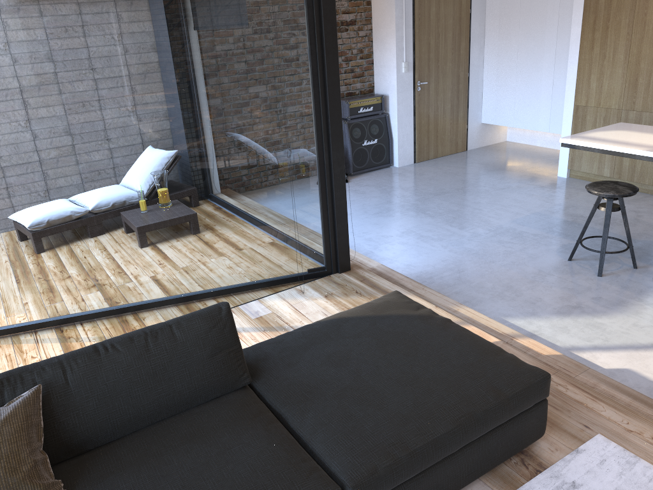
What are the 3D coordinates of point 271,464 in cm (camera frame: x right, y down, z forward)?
(-18, 70, 188)

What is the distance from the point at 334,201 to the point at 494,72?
16.1 ft

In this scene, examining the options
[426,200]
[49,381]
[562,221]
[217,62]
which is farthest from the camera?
[426,200]

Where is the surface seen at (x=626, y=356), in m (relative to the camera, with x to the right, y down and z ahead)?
(1.74, 0.59, 3.27)

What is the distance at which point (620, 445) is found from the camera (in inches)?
92.8

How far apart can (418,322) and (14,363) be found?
2404mm

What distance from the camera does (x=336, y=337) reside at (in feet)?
8.46

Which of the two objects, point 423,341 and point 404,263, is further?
point 404,263

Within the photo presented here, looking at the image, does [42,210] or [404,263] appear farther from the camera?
[404,263]

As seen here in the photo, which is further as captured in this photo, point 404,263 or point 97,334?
point 404,263

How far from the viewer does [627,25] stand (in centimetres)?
554

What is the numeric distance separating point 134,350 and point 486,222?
4079 mm

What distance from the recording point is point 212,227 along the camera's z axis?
12.4 feet

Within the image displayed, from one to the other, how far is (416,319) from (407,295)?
1.05m

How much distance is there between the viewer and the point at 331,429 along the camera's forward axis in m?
2.04

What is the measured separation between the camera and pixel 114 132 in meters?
3.39

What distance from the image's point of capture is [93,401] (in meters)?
1.99

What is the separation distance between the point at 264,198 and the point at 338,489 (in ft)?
7.64

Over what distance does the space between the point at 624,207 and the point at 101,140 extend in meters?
3.65

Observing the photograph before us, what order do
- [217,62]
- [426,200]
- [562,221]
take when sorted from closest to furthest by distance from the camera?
[217,62] → [562,221] → [426,200]

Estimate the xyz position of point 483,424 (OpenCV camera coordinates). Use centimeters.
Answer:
(58, 63, 210)

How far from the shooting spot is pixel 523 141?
830 cm

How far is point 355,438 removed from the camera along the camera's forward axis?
1.98 m
